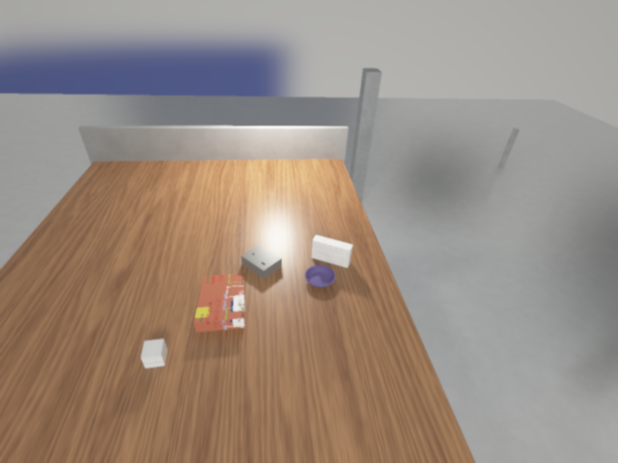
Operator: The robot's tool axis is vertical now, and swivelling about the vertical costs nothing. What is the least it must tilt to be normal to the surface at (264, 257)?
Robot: 0 degrees.
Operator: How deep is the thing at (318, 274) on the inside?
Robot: 0.5 inches.
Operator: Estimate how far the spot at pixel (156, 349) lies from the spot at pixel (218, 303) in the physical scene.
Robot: 5.6 inches.
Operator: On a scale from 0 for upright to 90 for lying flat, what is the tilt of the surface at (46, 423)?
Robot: 90 degrees.
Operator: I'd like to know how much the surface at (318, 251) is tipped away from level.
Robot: 90 degrees.
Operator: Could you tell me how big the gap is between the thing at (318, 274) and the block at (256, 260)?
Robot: 2.5 inches.
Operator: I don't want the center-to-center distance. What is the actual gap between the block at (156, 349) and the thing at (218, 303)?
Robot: 2.2 inches.
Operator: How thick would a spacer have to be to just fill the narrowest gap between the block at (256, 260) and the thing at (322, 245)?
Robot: 3.0 inches.
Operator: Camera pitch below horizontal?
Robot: 36 degrees.
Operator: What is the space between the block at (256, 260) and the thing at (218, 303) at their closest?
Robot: 0.6 inches.
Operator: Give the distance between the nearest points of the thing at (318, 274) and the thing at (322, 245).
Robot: 1.2 inches.
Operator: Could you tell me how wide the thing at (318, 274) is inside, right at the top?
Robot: 2.5 inches.
